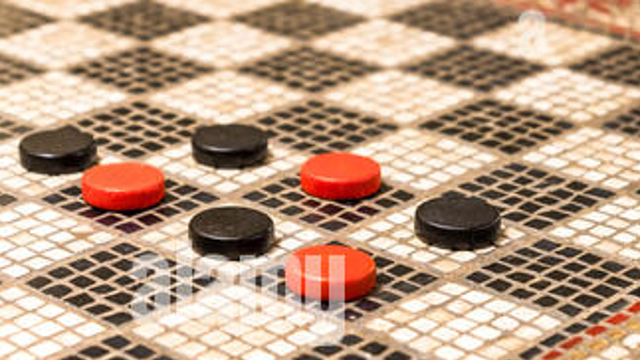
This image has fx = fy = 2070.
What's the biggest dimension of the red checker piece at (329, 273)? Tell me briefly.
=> I'd put the red checker piece at (329, 273) at 3.1 cm.
